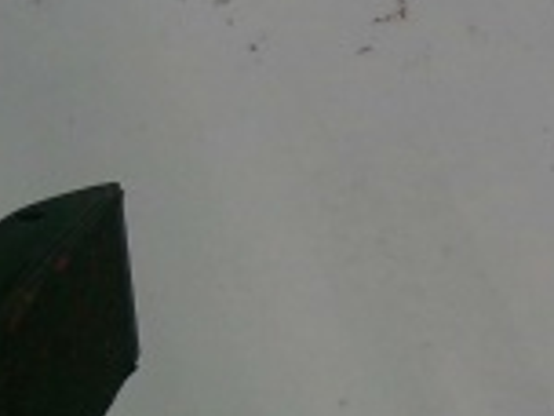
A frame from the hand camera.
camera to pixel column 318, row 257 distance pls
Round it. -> 29 centimetres
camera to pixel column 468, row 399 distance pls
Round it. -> 27 centimetres
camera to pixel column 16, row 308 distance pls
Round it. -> 7 centimetres
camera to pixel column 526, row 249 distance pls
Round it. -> 28 centimetres
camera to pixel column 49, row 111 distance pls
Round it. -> 31 centimetres
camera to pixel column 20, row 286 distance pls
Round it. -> 7 centimetres
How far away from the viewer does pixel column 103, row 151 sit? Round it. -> 30 centimetres
